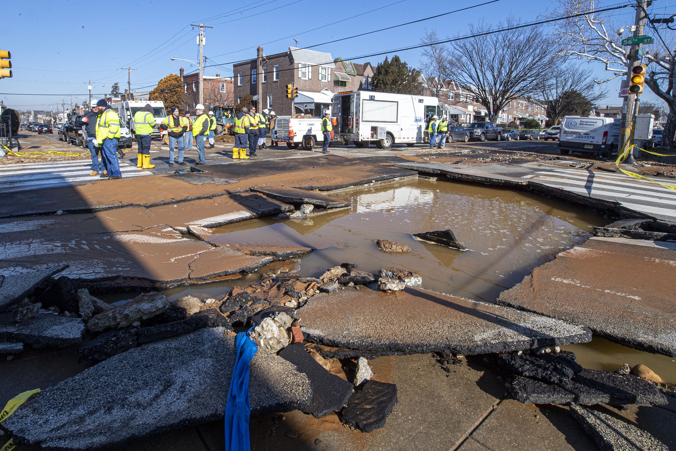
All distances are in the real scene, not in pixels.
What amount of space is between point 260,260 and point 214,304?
1.11 m

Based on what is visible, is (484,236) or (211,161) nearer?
(484,236)

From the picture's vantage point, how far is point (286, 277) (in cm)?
436

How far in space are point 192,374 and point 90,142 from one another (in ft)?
34.1

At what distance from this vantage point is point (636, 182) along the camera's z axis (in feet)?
35.3

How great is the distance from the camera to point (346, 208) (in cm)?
812

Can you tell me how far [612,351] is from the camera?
3.33 metres

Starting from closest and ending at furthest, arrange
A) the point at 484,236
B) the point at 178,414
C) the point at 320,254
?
the point at 178,414 < the point at 320,254 < the point at 484,236

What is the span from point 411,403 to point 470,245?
3862 mm

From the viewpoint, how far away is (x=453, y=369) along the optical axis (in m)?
2.96

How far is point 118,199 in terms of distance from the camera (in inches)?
293

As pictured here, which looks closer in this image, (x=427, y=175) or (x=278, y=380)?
(x=278, y=380)

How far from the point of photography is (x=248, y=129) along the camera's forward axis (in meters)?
14.8

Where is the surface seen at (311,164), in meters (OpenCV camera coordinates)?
(-0.85, -1.94, 13.09)

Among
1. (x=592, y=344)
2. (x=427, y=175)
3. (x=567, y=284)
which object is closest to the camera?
(x=592, y=344)

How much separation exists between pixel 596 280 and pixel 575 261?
26.7 inches

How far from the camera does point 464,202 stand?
352 inches

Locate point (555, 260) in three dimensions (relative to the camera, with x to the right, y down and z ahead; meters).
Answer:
(2.60, 0.41, 4.94)

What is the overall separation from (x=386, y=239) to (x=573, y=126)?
16.4m

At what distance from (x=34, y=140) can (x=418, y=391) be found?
36.6m

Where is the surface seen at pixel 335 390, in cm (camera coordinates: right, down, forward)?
(-2, 100, 251)

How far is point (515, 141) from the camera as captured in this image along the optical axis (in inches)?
1350

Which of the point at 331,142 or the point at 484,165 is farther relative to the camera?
the point at 331,142
